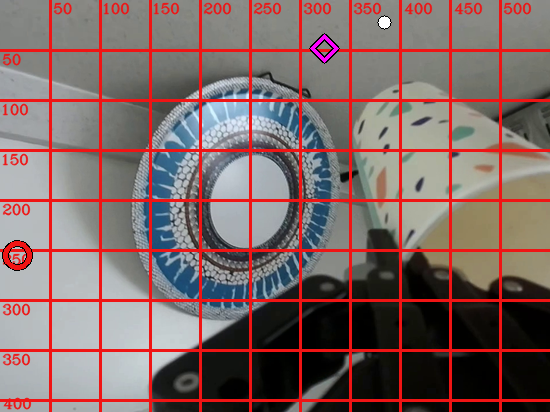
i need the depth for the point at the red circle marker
Approximately 0.591 metres
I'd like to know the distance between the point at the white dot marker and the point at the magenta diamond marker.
Approximately 0.097 metres
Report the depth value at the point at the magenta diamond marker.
Approximately 0.650 metres
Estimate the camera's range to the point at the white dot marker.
Approximately 0.612 metres
